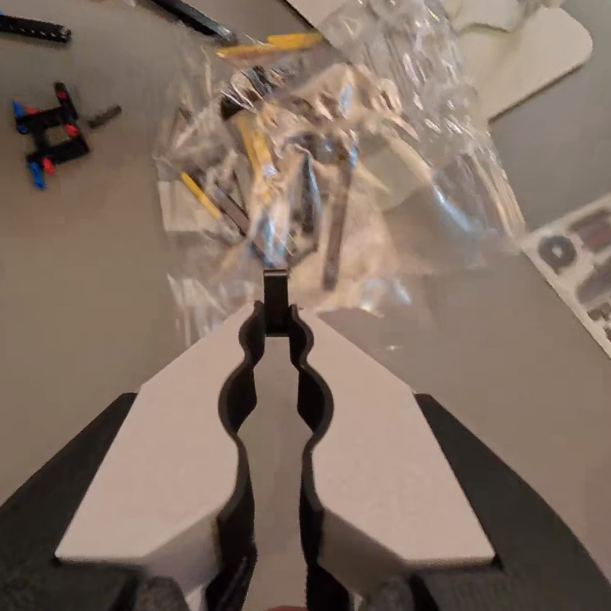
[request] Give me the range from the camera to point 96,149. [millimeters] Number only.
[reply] 296
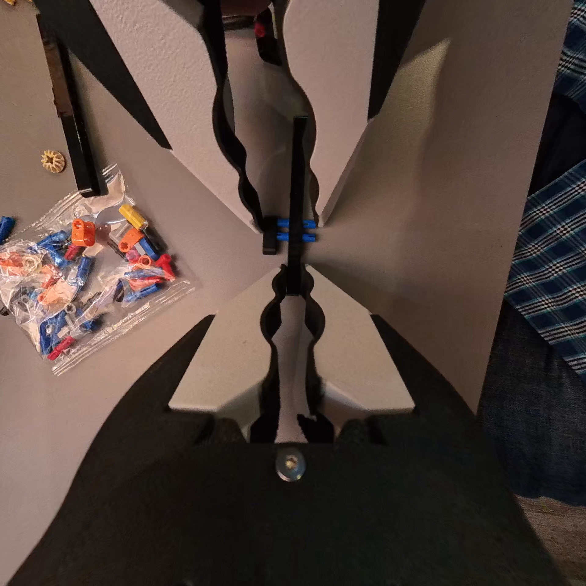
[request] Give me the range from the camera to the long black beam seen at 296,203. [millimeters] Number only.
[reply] 146
